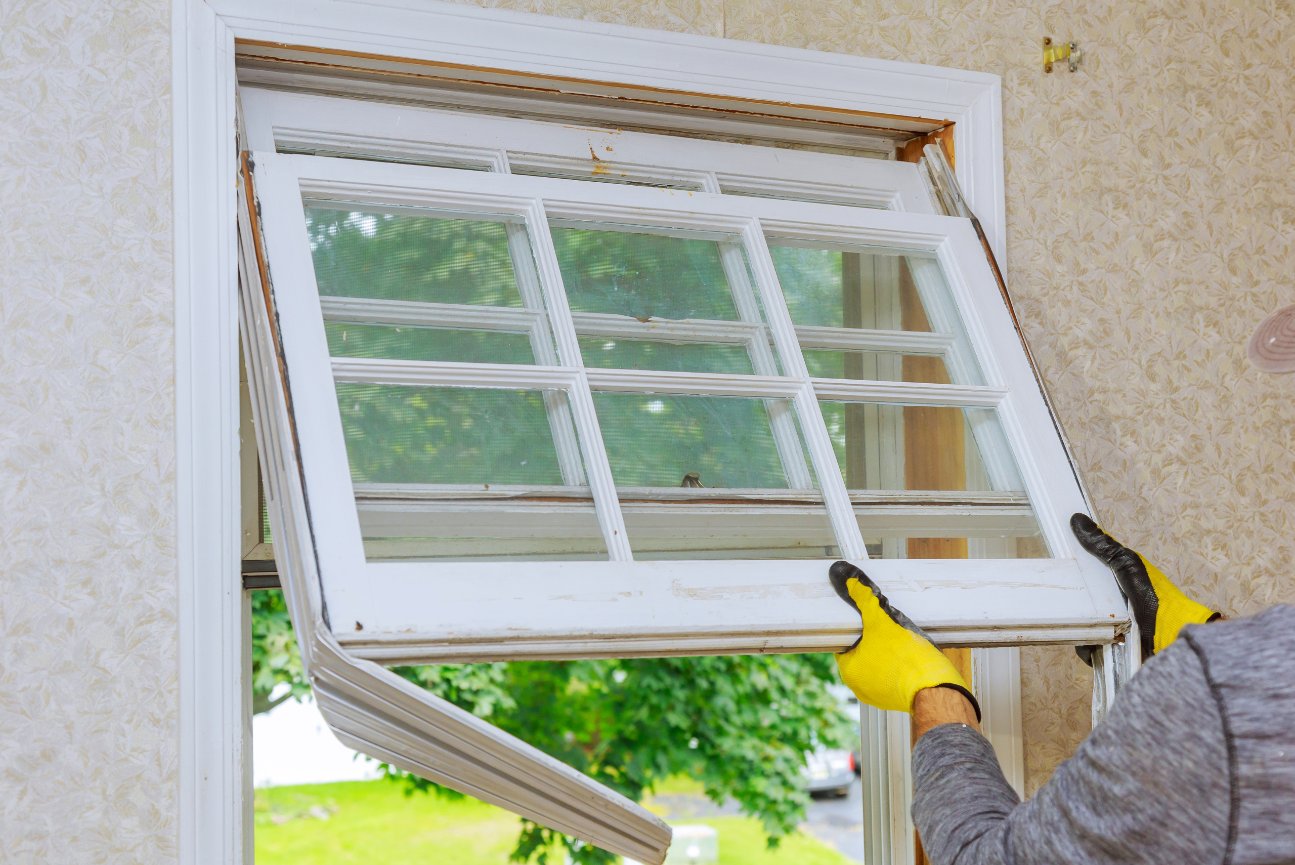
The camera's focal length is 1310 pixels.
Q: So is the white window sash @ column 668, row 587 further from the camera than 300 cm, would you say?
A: Nope.
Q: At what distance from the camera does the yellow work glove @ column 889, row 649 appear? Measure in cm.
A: Estimated at 126.5 cm.
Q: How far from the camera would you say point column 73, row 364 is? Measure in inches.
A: Depth: 54.1 in.
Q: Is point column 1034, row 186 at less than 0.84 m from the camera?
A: Nope.
